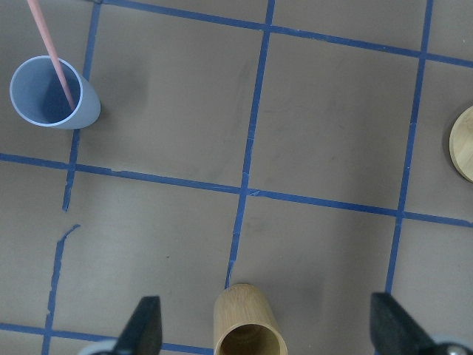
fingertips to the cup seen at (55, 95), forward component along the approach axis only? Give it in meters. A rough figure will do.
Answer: 0.31
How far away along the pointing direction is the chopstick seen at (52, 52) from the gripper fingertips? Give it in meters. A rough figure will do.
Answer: 0.22
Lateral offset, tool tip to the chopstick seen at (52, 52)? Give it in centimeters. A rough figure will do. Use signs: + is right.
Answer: -21
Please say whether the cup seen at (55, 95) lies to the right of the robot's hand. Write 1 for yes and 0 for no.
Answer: 0
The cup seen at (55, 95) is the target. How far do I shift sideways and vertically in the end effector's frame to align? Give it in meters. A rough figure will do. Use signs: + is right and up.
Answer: -0.26, 0.14
